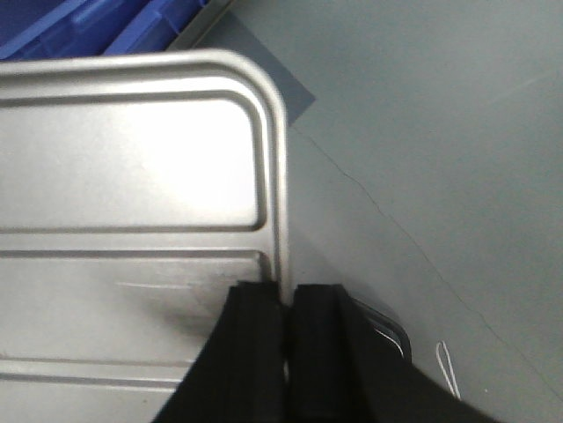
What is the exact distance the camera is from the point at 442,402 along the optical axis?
0.065 metres

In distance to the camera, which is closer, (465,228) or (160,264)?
(160,264)

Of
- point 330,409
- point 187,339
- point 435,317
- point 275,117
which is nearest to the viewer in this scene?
point 330,409

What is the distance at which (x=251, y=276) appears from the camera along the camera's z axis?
118 millimetres

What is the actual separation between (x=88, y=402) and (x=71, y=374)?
1.1cm

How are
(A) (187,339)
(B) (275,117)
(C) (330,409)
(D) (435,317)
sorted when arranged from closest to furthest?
(C) (330,409)
(B) (275,117)
(A) (187,339)
(D) (435,317)

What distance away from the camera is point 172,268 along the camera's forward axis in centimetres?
12.0

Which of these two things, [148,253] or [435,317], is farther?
[435,317]

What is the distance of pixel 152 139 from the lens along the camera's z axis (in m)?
0.112

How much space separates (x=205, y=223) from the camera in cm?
11.6

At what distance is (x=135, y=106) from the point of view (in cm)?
10.9

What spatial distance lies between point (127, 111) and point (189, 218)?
0.103ft

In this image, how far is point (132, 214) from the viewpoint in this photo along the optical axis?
0.117 m

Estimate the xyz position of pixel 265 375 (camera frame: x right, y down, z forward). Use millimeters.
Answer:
(-3, 31, 75)

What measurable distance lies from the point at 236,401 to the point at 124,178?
68mm

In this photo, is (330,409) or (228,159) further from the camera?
(228,159)

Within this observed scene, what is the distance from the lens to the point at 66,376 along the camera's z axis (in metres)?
0.137

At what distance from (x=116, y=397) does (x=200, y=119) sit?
9.3 cm

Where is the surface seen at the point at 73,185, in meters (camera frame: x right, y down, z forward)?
(-0.055, -0.003, 0.116)

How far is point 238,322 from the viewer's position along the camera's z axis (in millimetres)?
90

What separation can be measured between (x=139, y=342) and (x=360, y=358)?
7.9cm

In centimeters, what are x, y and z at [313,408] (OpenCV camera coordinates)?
(0.6, 3.7, 7.6)
